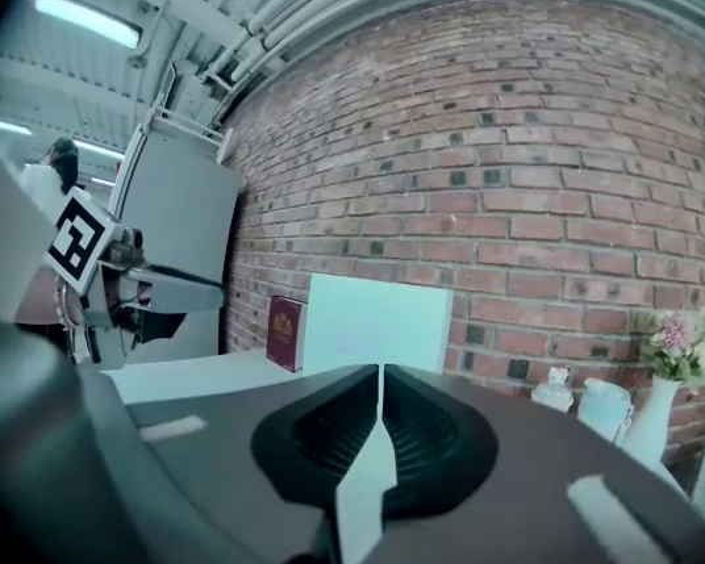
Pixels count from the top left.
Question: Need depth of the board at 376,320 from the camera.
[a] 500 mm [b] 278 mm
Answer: [b] 278 mm

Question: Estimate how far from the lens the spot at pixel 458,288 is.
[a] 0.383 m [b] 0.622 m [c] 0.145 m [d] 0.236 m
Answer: [a] 0.383 m

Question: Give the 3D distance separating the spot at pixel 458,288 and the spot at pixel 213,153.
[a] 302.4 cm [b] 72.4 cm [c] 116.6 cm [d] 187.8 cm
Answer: [d] 187.8 cm

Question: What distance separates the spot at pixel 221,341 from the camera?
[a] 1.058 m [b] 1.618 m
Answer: [a] 1.058 m

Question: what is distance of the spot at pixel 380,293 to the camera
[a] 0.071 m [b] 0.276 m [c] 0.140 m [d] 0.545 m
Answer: [b] 0.276 m

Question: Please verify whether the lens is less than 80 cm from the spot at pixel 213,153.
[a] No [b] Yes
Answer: [a] No

